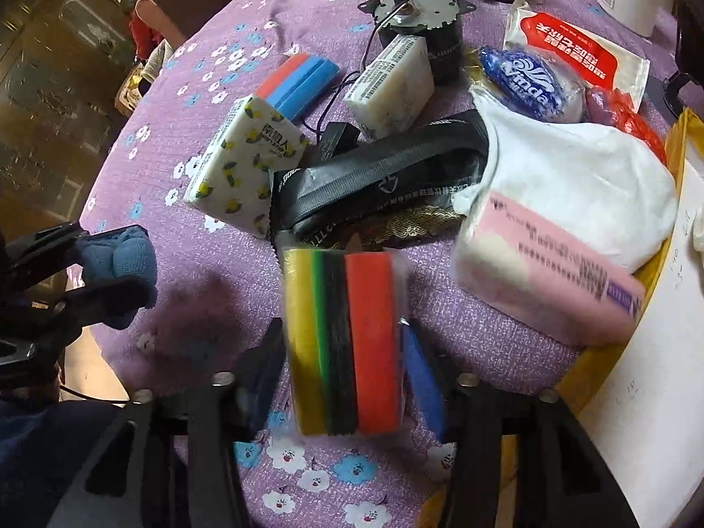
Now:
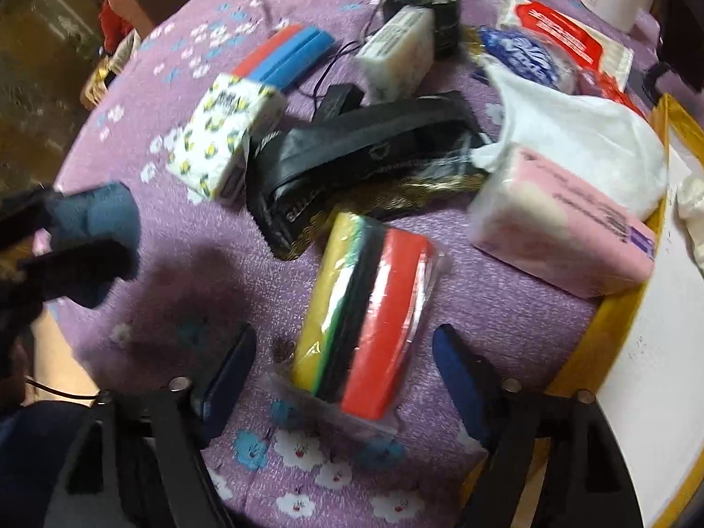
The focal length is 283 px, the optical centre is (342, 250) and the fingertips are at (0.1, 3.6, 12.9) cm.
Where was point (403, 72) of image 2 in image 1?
[392, 110]
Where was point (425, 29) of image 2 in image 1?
[414, 61]
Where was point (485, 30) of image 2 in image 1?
[486, 52]
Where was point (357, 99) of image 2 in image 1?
[353, 138]
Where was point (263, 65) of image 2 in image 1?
[272, 96]
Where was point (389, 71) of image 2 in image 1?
[374, 113]
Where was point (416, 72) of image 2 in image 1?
[409, 106]
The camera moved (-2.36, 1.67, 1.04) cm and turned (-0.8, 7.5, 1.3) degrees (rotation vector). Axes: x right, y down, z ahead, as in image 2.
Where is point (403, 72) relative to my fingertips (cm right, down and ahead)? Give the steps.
Same point in image 1: (392, 110)
Lens distortion: too large to triangulate
Depth ≈ 12.1 cm
Right of the camera ≈ 3.1 cm
Down from the camera ≈ -9.0 cm
Offset = (right, down, depth) - fingertips = (3.1, -9.0, 12.1) - (0.1, 3.6, 12.9) = (3.0, -12.6, -0.8) cm
Between the fingers? no
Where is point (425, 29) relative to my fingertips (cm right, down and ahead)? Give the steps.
Same point in image 1: (414, 61)
Lens distortion: too large to triangulate
Depth ≈ 11.9 cm
Right of the camera ≈ 4.7 cm
Down from the camera ≈ -12.5 cm
Offset = (right, down, depth) - fingertips = (4.7, -12.5, 11.9) - (0.1, 3.6, 12.9) = (4.6, -16.1, -1.0) cm
Between the fingers? no
